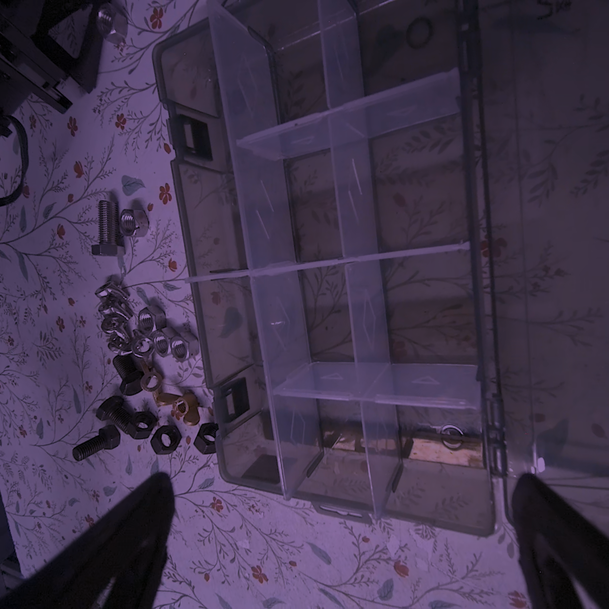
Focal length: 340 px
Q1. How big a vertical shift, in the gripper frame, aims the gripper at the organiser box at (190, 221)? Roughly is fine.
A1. up: 2cm

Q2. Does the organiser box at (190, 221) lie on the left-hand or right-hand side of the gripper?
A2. left

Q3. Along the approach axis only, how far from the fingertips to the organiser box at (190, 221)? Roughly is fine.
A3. 19cm

